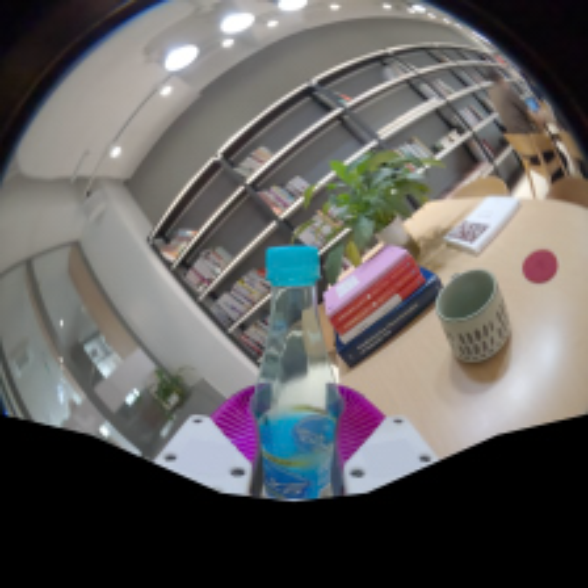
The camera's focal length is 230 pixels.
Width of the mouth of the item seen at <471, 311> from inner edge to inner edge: 8.9 centimetres
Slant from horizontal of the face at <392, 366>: 0 degrees
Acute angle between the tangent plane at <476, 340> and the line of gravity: 3 degrees
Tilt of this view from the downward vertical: 80 degrees
